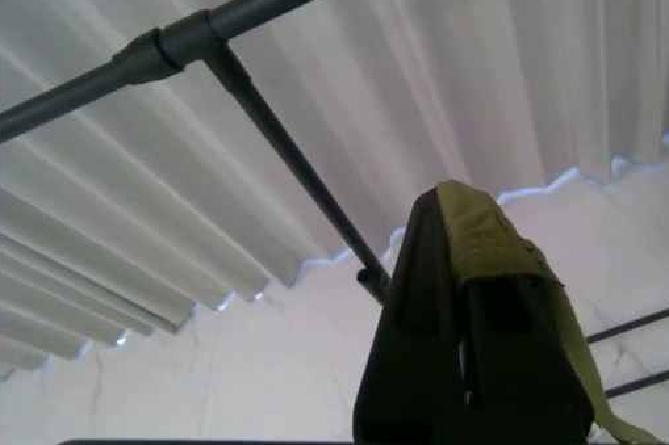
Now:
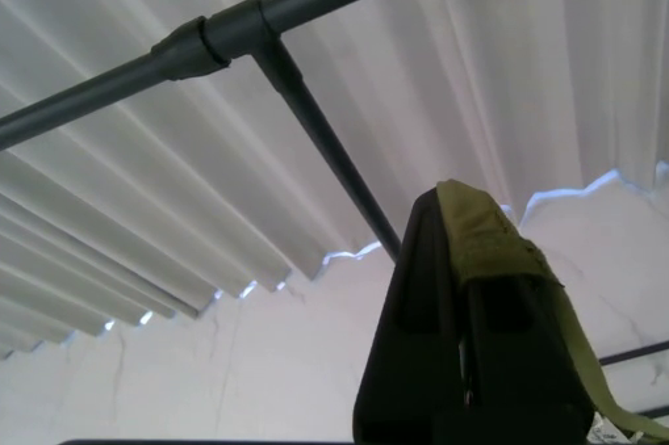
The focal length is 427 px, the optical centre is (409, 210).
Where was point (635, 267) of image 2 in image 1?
[596, 256]
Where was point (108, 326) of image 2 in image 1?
[84, 348]
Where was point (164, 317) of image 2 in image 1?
[142, 334]
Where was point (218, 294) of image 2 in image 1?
[197, 308]
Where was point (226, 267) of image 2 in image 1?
[204, 280]
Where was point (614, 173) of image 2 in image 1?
[574, 170]
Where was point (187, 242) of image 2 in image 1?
[163, 256]
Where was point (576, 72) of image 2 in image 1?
[528, 75]
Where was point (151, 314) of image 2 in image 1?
[129, 332]
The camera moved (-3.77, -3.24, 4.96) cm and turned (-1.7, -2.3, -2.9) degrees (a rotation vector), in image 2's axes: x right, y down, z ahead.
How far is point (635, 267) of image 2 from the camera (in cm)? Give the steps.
Match in image 1: (596, 256)
Lens distortion: small
With the camera's turn undone = (596, 256) rotated by (1.7, 2.3, 2.9) degrees = (614, 254)
Disparity in x = 614 - 635 = -21 px
Pixels from centre = 614 - 409 = 205 px
Depth = (focal length × move right - pixels from centre × move ahead) / disparity = (427 × (-3.77) - 205 × 4.96) / (-21) = (-1609.79 - 1016.8) / (-21) = -2626.59 / (-21) = 125.1 cm
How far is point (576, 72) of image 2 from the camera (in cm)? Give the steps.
Match in image 1: (528, 75)
Lens distortion: small
With the camera's turn undone = (528, 75) rotated by (1.7, 2.3, 2.9) degrees = (555, 66)
Disparity in x = 555 - 576 = -21 px
Pixels from centre = 555 - 409 = 146 px
Depth = (focal length × move right - pixels from centre × move ahead) / disparity = (427 × (-3.77) - 146 × 4.96) / (-21) = (-1609.79 - 724.16) / (-21) = -2333.95 / (-21) = 111.1 cm
